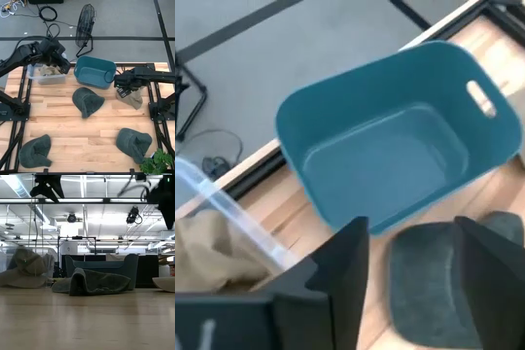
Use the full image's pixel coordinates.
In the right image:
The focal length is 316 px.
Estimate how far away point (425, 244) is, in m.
0.41
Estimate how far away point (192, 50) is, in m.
1.40
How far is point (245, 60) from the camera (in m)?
1.43
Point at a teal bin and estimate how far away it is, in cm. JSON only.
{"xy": [392, 159], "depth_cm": 47.0}
